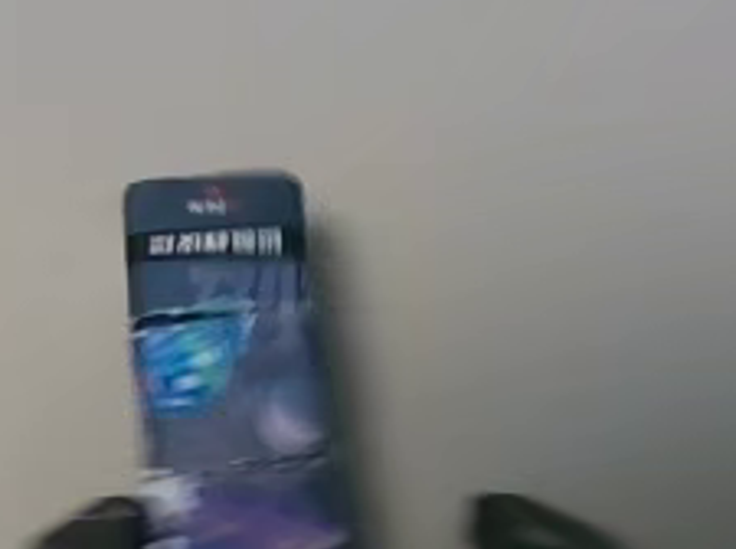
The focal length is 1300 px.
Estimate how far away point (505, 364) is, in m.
0.12
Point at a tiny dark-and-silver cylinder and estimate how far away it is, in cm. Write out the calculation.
Pixel: (233, 390)
Edge pixels: (140, 421), (339, 401)
Size in pixels = √((339 − 140)² + (421 − 401)²) = 200 px
Actual size ≈ 1.6 cm
Depth = focal length × actual size / size in pixels = 1300 × 1.6 / 200 = 10.4 cm
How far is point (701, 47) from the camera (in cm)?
12.3
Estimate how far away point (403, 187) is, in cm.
12.0
